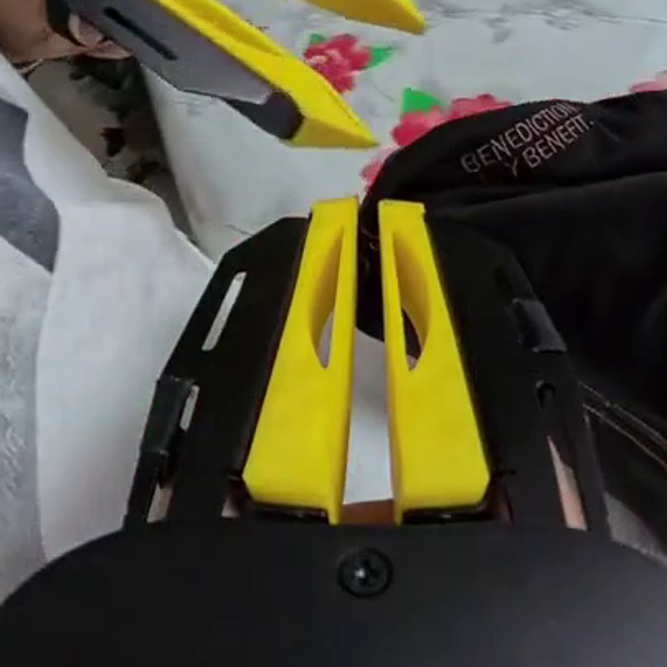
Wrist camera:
**Question:** So how far away from us is the surface at (274, 468) in this picture (cm)? Tell me briefly.
**Answer:** Depth: 6.9 centimeters.

**Question:** What is the Euclidean distance between the surface at (222, 458) and the surface at (515, 430) (cm)? Tell me briefly.
**Answer:** About 4.5 centimeters, straight-line.

**Question:** Can you tell me whether the surface at (515, 430) or the surface at (241, 4) is closer to the camera? Tell me briefly.
**Answer:** Looks like the surface at (515, 430).

**Question:** Estimate depth: the surface at (345, 638). Give it in cm. Answer in a sentence.
**Answer:** It's 4.8 centimeters away.

**Question:** which one is more distant the surface at (222, 458) or the surface at (289, 208)
Answer in a sentence.
**Answer:** The surface at (289, 208), it's more distant.

**Question:** Guess how far the surface at (502, 426) is from the lens. Give it in cm. Tell me briefly.
**Answer:** 7.0 centimeters.

